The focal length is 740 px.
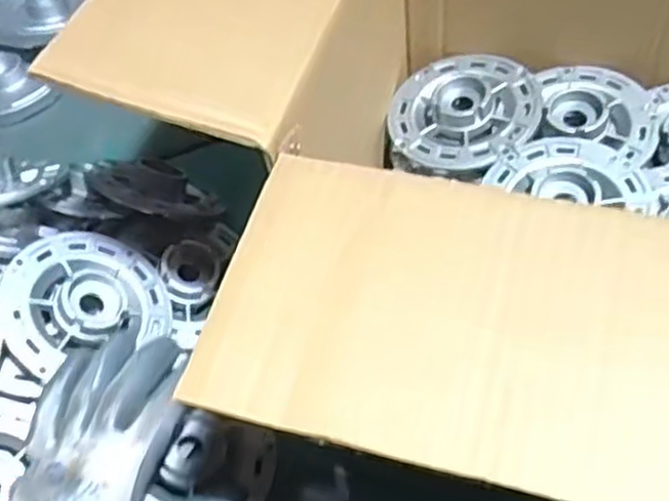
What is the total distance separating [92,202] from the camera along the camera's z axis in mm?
568

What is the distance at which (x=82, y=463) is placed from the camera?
0.394m

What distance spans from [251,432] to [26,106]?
41.9 cm

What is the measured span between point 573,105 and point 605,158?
53 mm

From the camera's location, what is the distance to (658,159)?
0.511m

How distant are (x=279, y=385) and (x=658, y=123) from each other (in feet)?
1.214

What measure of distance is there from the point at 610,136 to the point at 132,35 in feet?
1.087

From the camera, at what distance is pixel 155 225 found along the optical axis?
1.868 feet

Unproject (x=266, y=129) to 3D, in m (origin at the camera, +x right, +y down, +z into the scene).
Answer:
(-0.033, -0.058, 0.355)

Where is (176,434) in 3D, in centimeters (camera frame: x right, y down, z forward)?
(-9.9, 11.7, 46.3)

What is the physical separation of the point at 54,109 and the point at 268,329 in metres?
0.504

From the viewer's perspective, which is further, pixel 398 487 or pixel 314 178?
pixel 398 487

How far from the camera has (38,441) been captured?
16.45 inches

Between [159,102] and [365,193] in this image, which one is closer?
[365,193]

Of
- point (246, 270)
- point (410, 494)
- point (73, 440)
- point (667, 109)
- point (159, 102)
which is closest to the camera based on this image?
point (246, 270)

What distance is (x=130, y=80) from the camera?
0.368 m

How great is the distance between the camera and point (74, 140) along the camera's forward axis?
678mm

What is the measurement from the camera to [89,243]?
50.9 cm

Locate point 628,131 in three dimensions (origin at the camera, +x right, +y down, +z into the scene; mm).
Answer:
(207, -84, 520)

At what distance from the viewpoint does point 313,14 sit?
1.320 feet

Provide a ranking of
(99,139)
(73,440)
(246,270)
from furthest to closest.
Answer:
1. (99,139)
2. (73,440)
3. (246,270)

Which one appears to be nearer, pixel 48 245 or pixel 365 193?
pixel 365 193

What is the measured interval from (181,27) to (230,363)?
0.650ft
